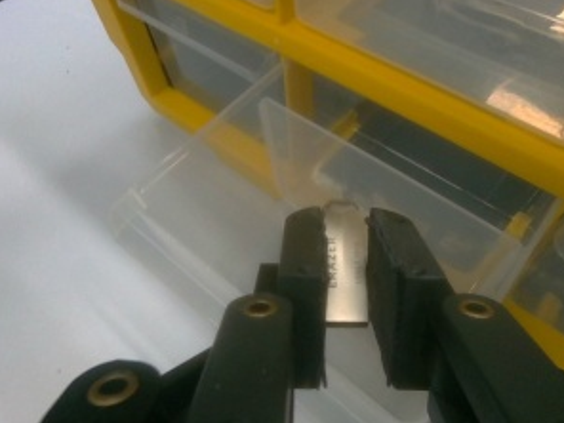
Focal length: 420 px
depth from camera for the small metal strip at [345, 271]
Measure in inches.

Around 3.6 in.

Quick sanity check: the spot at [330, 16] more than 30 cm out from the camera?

No.

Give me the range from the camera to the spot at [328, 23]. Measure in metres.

Around 0.153 m.

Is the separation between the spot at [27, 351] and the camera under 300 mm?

Yes.

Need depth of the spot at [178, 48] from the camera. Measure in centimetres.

Around 24.6 cm.

